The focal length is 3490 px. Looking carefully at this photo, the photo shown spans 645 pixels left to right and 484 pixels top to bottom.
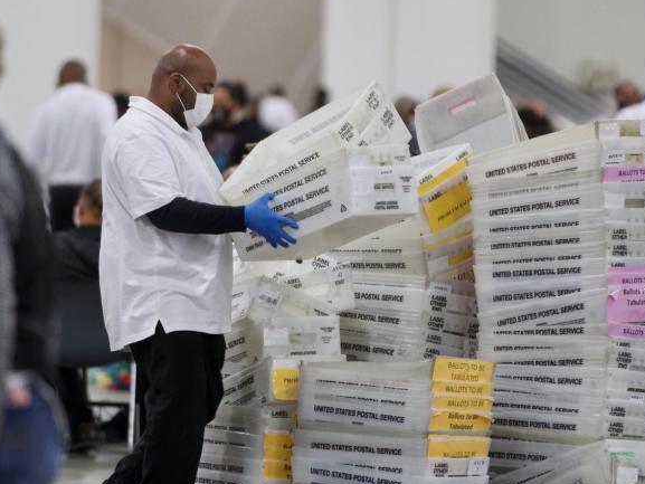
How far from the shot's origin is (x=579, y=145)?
1265cm

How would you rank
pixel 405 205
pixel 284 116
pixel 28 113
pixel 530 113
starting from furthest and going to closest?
pixel 284 116, pixel 28 113, pixel 530 113, pixel 405 205

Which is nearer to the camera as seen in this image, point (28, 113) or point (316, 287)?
point (316, 287)

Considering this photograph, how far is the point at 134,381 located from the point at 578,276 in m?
5.44

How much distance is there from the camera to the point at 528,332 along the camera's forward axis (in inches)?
508

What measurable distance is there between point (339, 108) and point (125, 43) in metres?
37.1

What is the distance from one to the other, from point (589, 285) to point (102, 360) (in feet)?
23.4

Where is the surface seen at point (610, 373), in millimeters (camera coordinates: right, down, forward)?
(1043, 477, 12591)

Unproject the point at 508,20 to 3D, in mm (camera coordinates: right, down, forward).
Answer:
(2253, -2687, 42340)

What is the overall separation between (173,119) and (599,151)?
61.2 inches

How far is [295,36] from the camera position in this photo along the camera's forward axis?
51728 millimetres

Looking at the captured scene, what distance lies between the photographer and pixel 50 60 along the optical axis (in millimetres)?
27596

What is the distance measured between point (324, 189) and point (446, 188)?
1.34m

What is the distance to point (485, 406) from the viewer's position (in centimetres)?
1260

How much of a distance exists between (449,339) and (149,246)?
1809 mm

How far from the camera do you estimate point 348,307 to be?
13147mm

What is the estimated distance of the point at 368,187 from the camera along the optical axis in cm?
1192

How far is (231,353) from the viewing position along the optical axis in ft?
44.1

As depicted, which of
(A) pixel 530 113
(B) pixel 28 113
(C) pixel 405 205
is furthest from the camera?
(B) pixel 28 113

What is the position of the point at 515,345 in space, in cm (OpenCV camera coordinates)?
(72, 39, 1296)

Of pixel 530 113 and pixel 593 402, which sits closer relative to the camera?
pixel 593 402

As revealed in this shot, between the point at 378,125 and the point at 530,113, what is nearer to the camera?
the point at 378,125

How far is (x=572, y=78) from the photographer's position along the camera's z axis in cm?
4104
